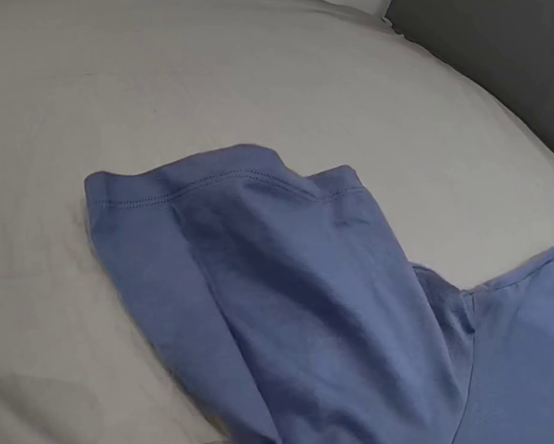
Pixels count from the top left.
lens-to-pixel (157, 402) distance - 109 mm
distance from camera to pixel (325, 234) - 180 mm
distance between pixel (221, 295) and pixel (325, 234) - 65 mm
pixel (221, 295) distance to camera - 147 mm
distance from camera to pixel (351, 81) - 436 mm
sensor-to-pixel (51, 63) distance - 270 mm
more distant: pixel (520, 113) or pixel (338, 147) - pixel (520, 113)
